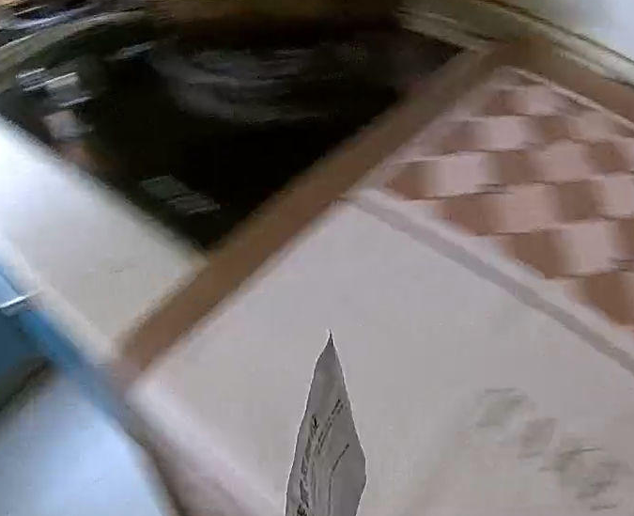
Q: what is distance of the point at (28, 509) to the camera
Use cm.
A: About 100.2 cm.
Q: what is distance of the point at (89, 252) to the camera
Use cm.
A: About 43.8 cm.
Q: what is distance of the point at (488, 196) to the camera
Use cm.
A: About 46.2 cm.
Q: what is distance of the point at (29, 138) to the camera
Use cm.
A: About 56.8 cm.
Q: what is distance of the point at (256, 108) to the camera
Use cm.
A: About 51.9 cm.
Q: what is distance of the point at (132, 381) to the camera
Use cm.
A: About 35.3 cm.
